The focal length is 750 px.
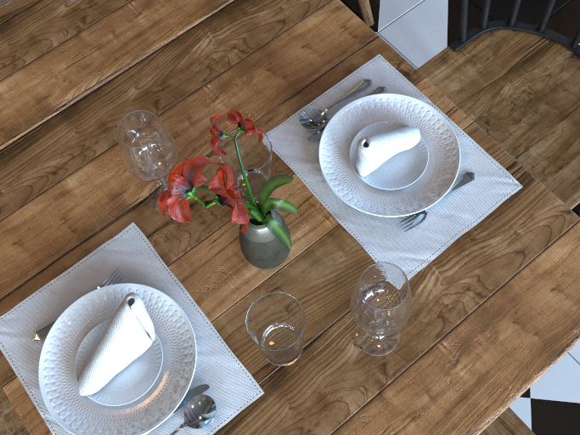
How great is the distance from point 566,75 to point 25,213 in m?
1.16

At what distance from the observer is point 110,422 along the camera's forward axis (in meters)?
1.10

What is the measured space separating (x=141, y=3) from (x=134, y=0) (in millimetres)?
17

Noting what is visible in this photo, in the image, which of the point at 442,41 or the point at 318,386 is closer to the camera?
the point at 318,386

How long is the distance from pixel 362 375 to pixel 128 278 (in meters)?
0.39

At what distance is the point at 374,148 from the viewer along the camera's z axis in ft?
3.66

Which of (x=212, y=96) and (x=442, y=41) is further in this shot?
(x=442, y=41)

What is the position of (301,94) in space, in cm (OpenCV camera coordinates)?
(2, -22, 131)

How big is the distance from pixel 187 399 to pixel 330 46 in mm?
663

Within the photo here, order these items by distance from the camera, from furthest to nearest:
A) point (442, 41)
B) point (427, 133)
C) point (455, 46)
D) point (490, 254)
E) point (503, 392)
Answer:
point (442, 41) → point (455, 46) → point (427, 133) → point (490, 254) → point (503, 392)

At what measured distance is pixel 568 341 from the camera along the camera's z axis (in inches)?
43.7

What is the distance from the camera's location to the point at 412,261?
117 cm

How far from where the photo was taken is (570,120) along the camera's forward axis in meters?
1.59

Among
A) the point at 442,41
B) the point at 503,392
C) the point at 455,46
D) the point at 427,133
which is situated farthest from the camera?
the point at 442,41

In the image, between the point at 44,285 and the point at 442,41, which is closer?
the point at 44,285

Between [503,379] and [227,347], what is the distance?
0.40 meters

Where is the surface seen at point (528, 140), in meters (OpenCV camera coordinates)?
(0.50, -0.16, 1.58)

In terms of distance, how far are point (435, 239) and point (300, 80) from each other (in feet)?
1.23

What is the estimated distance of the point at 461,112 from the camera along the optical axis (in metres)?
1.28

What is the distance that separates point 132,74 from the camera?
135cm

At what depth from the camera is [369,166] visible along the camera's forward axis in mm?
1179

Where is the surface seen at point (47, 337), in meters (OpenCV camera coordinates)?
(-0.36, 0.18, 1.14)

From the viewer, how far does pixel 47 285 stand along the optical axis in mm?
1196
